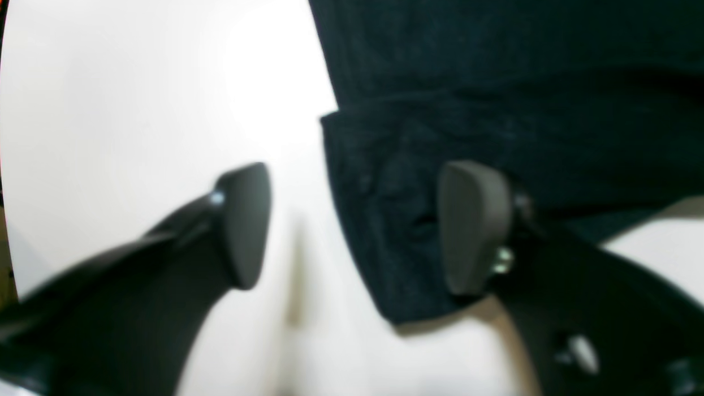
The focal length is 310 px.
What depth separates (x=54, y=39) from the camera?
201 millimetres

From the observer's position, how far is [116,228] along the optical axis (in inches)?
7.08

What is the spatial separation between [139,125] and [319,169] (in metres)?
0.114

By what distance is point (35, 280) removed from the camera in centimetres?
20.7

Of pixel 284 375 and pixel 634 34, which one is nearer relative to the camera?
pixel 634 34

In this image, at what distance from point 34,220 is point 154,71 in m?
0.140

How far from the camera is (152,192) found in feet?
0.558

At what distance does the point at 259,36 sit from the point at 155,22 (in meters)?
0.070

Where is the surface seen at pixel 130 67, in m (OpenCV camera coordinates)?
(-0.125, -0.074, 0.176)

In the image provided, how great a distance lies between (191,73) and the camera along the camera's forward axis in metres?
0.161

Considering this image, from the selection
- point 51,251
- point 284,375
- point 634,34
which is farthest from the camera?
point 51,251

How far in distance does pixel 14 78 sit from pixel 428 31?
28.3cm

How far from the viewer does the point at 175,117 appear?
16.5 cm

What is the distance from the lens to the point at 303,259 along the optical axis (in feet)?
0.458

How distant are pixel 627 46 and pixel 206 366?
0.748 feet

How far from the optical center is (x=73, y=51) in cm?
19.4

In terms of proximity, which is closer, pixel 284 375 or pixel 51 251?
pixel 284 375

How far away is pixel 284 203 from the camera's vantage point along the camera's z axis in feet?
0.469

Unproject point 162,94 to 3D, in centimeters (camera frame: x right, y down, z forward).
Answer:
(-10.2, -5.6, 16.8)

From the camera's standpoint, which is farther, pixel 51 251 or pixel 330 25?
pixel 51 251

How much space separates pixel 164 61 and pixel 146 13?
32mm

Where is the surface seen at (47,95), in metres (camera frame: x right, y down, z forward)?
(-0.199, -0.067, 0.202)

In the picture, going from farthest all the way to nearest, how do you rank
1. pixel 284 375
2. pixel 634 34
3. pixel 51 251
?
pixel 51 251
pixel 284 375
pixel 634 34
